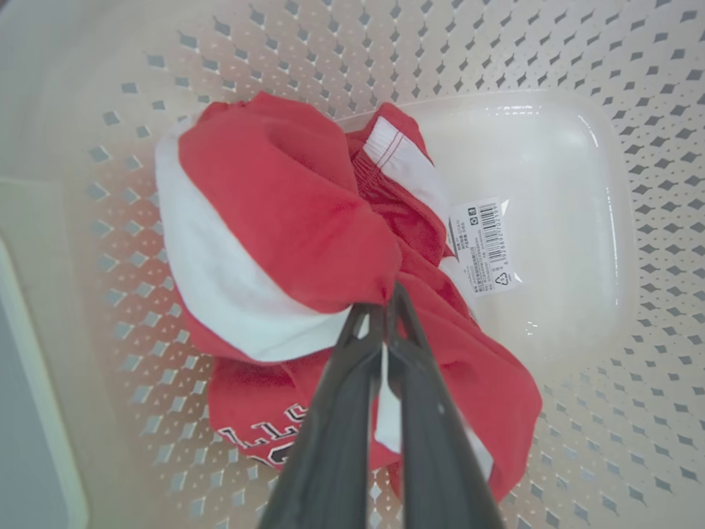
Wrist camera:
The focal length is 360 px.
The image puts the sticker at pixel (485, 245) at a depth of 24.4 cm.
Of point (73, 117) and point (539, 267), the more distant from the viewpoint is point (539, 267).
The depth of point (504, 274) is 24.4 cm.
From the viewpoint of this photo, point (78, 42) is 11.2 cm away.
